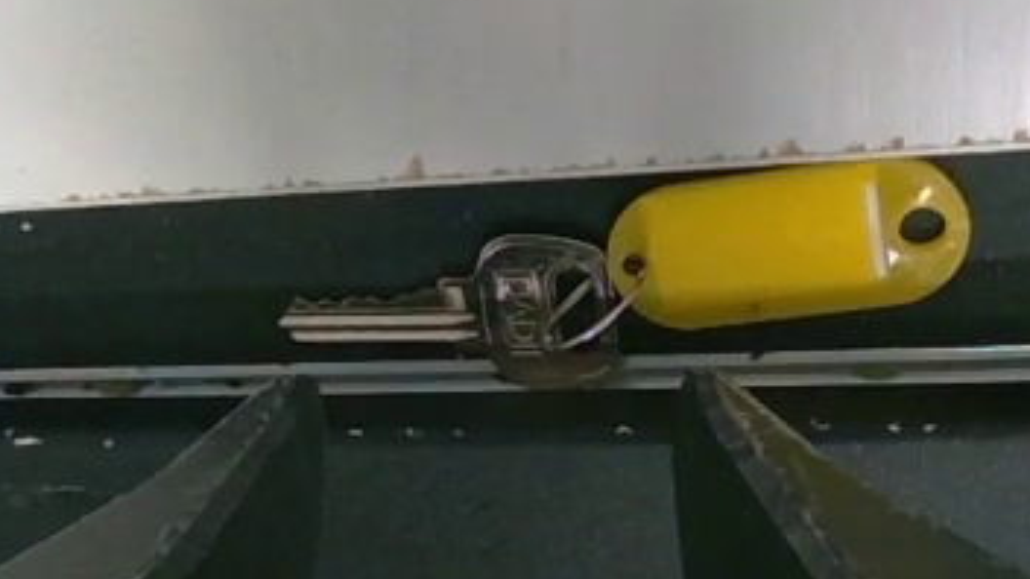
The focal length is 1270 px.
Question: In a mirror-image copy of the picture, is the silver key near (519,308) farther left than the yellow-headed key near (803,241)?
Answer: no

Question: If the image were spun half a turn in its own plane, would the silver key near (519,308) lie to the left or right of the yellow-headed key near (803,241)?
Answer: right

